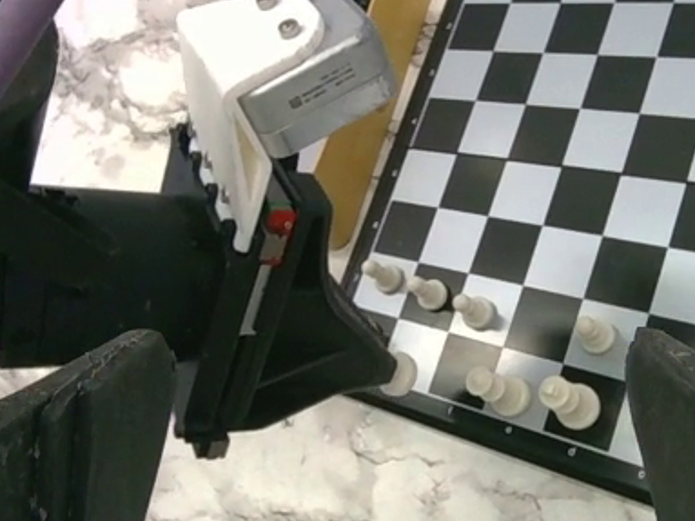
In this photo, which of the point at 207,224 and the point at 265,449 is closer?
the point at 207,224

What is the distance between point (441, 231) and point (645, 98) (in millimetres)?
122

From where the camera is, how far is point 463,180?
0.42 m

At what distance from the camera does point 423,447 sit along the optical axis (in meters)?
0.40

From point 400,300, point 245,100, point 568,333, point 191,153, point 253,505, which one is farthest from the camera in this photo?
point 253,505

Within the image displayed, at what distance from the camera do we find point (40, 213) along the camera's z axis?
8.08 inches

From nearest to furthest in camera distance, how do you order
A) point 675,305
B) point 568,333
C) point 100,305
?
point 100,305
point 675,305
point 568,333

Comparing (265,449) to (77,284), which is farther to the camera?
(265,449)

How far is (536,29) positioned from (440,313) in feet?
0.54

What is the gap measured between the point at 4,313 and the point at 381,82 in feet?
0.40

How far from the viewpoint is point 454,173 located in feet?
1.39

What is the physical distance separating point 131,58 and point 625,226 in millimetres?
466

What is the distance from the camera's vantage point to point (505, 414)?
357mm

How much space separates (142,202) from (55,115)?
0.51 meters

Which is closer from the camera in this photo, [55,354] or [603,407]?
[55,354]

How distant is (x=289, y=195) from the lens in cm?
24.3

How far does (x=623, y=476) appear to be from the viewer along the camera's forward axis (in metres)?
0.32

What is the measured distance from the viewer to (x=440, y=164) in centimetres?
43.2

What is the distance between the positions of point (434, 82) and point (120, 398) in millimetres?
358

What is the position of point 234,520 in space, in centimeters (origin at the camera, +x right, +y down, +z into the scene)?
(-6.2, 14.5, 45.1)

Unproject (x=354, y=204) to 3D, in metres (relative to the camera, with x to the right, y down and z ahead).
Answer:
(0.005, -0.033, 0.468)

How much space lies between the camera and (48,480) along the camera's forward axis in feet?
0.35

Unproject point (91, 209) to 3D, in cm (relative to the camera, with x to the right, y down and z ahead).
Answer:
(-7.5, -1.5, 24.0)
